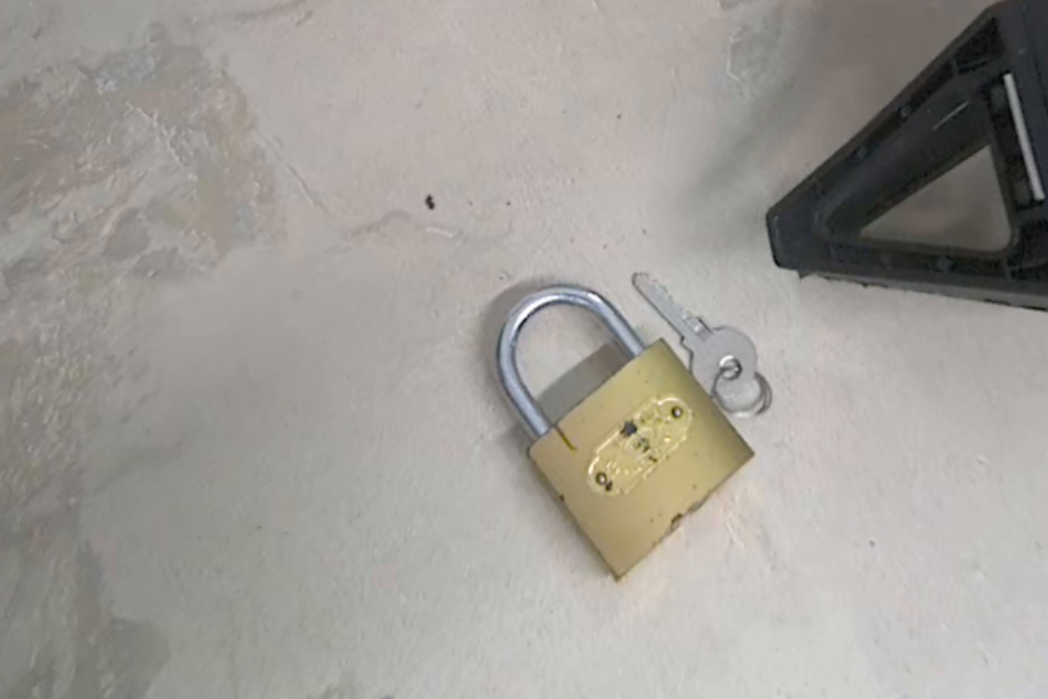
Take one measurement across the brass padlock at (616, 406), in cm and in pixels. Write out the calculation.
Actual size ~ 4.6 cm
Opposite edges: (536, 465), (680, 359)
Apparent size = sqrt((680 - 536)**2 + (465 - 359)**2) = 179 px
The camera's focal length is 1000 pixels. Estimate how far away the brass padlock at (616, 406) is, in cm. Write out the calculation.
Depth = focal length * actual size / apparent size = 1000 * 4.6 / 179 = 25.7 cm
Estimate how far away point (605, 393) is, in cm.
26.6
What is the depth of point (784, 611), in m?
0.265
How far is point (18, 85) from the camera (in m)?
0.303
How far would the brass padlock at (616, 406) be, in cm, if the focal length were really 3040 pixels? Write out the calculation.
Depth = focal length * actual size / apparent size = 3040 * 4.6 / 179 = 78.1 cm
